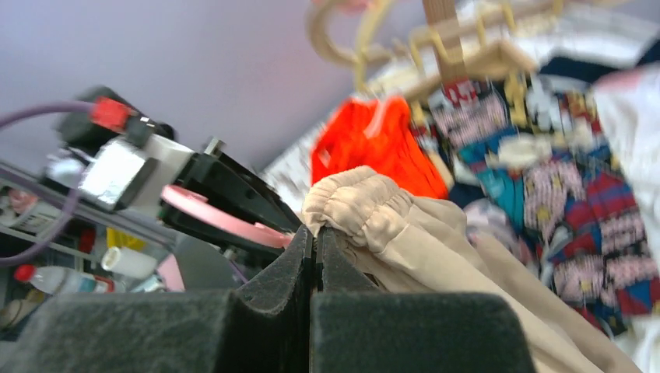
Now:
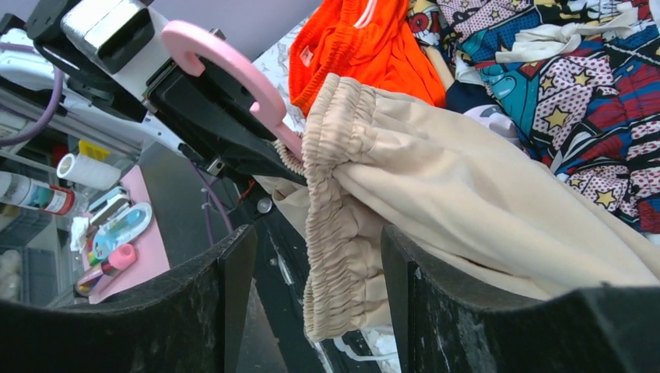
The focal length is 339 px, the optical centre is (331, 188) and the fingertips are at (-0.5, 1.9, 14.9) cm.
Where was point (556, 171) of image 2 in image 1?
[545, 259]
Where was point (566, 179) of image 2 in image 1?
[553, 266]
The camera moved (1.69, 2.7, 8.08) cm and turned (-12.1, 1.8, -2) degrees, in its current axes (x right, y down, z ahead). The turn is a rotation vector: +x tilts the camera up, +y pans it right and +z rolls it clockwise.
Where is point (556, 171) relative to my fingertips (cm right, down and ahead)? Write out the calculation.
Match in image 1: (545, 259)
Lens distortion: small
Without the rotation = (545, 259) rotated by (12.1, -1.8, 2) degrees = (524, 193)
Shift in x = 524 - 556 = -32 px
Pixels from centre = 524 - 331 = 193 px
Depth = (focal length · move right - pixels from centre · move ahead) / shift = (339 · 1.69 - 193 · 8.08) / (-32) = (572.91 - 1559.44) / (-32) = -986.53 / (-32) = 30.8 cm
Right of the camera ≈ 20.7 cm
Down from the camera ≈ -1.6 cm
From the fingertips = (right, down, depth) - fingertips = (20.7, -1.6, 30.8) - (-0.5, 1.9, 14.9) = (21.2, -3.5, 15.9) cm
Is that point where the fingertips would close? no
